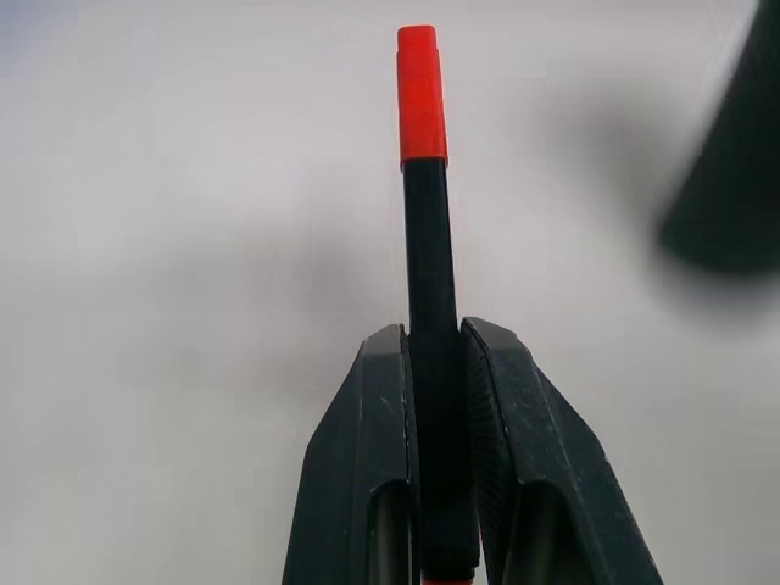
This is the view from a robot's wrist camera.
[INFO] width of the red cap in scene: 0.01 meters
